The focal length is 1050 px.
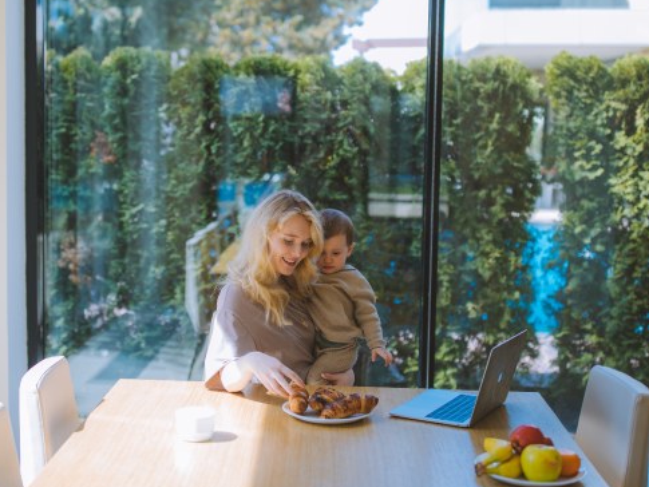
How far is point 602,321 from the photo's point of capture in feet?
14.9

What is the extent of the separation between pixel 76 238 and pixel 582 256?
7.06 feet

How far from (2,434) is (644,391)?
165 centimetres

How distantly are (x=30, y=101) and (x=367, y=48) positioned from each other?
1.44 m

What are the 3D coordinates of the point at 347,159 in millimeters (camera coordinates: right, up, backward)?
(95, 353, -4426)

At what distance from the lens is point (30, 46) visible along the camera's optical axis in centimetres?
430

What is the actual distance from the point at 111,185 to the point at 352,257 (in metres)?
1.07

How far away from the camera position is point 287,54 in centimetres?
439

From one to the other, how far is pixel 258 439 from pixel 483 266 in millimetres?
1998

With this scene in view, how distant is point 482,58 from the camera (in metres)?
4.41

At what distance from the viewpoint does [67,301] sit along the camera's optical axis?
448 centimetres

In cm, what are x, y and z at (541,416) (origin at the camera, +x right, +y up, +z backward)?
(62, -50, -307)

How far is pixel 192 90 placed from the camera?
4.41 metres

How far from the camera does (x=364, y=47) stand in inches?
172

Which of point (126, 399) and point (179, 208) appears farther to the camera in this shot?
point (179, 208)

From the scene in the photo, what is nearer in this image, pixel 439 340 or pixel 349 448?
pixel 349 448

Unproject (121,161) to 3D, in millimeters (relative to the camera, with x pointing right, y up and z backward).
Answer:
(-871, 352, -4433)

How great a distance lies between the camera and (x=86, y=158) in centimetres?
442

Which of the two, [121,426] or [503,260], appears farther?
[503,260]

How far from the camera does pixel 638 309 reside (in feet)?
14.9

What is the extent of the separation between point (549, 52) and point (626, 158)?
55 centimetres
